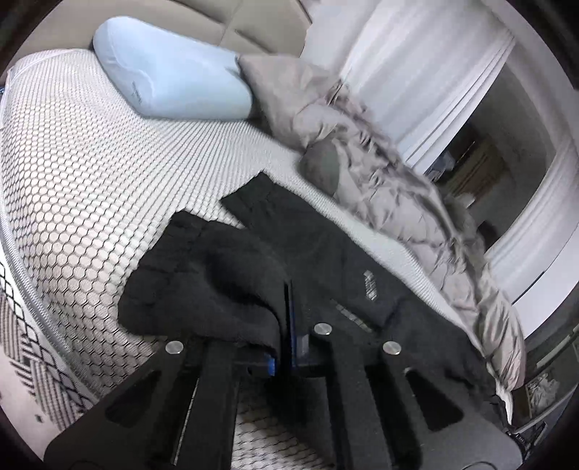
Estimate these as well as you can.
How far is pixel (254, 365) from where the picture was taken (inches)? 2.6 inches
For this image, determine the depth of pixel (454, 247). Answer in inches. 26.1 inches
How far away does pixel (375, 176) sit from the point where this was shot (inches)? 30.0 inches
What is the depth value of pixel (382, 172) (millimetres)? 797 millimetres
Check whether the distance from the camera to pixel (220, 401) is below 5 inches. Yes
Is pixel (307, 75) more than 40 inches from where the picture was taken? No
